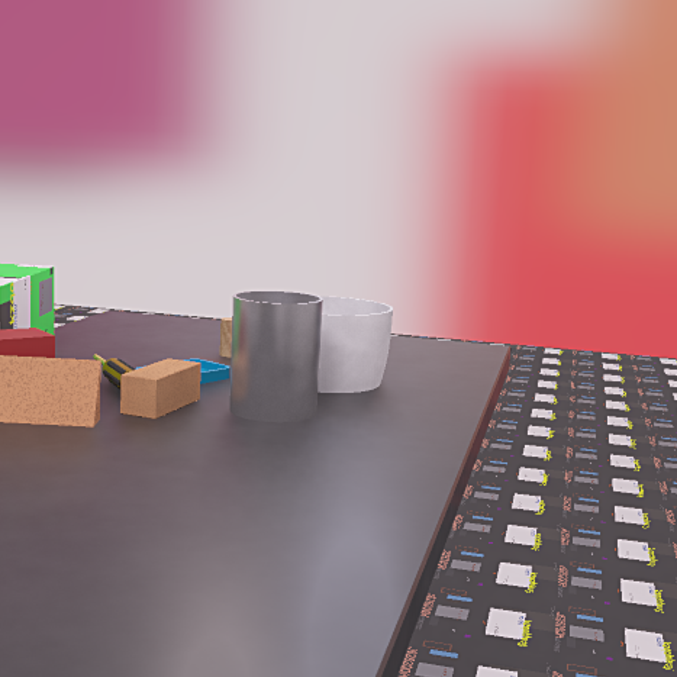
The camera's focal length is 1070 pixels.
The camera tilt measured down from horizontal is 10°.
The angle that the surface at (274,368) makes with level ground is 90°.
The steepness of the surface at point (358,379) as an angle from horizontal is 78°.
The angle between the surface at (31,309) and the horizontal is 90°.
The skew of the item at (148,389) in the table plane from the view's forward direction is 19°.
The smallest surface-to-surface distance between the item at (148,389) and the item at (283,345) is 3.5 cm.
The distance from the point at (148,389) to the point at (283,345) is 11.8 cm.
